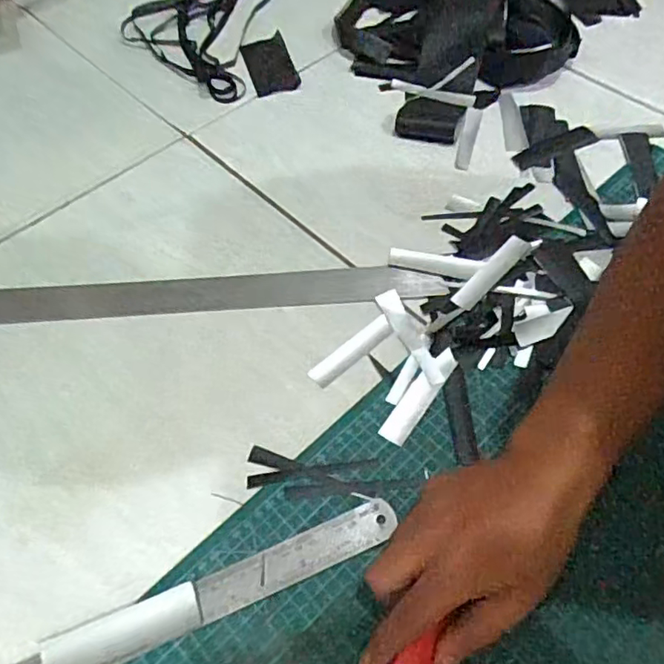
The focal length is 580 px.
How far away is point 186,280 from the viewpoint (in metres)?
0.534

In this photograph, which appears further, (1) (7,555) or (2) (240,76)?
(2) (240,76)

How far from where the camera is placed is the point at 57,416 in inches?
18.22

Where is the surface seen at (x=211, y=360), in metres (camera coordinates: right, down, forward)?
(-0.102, 0.025, 0.492)

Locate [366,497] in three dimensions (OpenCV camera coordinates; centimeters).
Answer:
(2.5, 11.9, 41.7)

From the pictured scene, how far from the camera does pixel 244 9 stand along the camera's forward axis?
2.528 feet

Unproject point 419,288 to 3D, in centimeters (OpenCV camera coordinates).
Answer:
(7.9, -3.9, 51.8)

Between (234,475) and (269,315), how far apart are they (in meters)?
0.146

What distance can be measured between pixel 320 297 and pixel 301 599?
0.249 m

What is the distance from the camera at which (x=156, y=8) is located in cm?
75.5

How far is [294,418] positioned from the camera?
457 millimetres

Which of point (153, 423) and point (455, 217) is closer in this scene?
point (153, 423)

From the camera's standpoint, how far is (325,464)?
1.413ft

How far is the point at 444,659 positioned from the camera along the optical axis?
34.2cm

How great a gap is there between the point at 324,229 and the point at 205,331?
155 mm

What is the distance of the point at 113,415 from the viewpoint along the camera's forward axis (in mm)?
466

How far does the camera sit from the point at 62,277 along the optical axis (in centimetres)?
53.4

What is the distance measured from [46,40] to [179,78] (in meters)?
0.199

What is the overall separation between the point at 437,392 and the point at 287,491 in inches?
5.50

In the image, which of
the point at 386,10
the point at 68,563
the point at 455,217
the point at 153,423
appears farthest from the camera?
the point at 386,10

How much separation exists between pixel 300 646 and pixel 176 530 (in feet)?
0.381

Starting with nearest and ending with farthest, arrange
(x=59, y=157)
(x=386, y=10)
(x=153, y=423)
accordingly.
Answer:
(x=153, y=423)
(x=59, y=157)
(x=386, y=10)

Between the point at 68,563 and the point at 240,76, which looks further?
the point at 240,76
